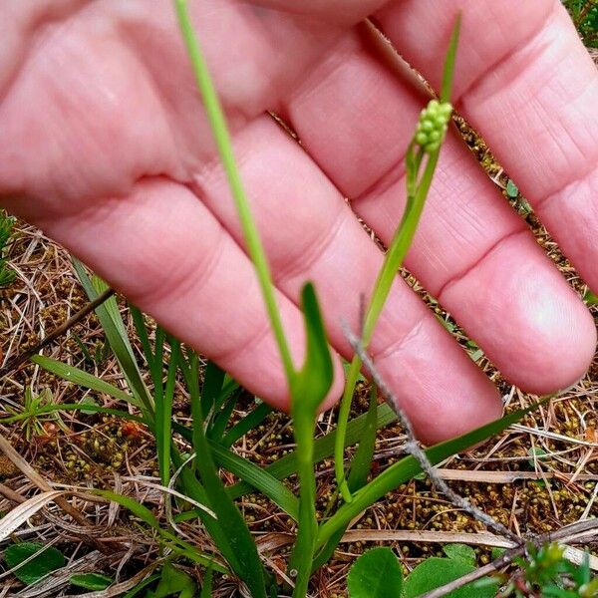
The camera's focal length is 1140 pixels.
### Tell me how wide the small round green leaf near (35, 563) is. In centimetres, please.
About 1.1 centimetres

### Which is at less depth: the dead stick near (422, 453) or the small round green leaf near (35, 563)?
The dead stick

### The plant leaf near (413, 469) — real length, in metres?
About 0.058 metres

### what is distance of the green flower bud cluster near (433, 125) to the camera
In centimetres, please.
About 21.4 centimetres

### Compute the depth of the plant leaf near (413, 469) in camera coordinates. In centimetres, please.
About 24.8 centimetres

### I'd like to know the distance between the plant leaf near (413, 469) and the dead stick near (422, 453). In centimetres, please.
About 1.5 centimetres

